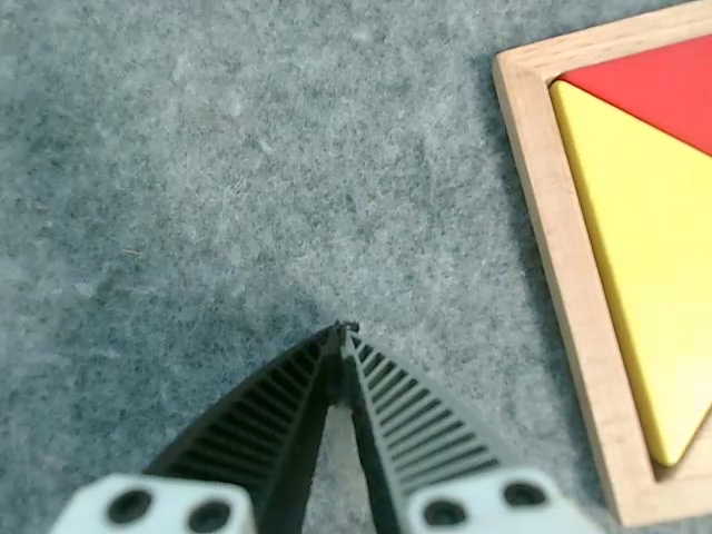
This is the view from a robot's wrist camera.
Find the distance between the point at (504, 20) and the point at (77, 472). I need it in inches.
Best guess: 6.7 inches.

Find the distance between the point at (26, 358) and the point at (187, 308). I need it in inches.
Best guess: 1.9 inches.

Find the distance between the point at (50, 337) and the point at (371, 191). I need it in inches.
Best guess: 3.9 inches.

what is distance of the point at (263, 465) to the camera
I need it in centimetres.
8.5 centimetres.

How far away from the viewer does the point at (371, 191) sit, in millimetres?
I'd say 138 millimetres.

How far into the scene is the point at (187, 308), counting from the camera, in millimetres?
About 139 millimetres from the camera.

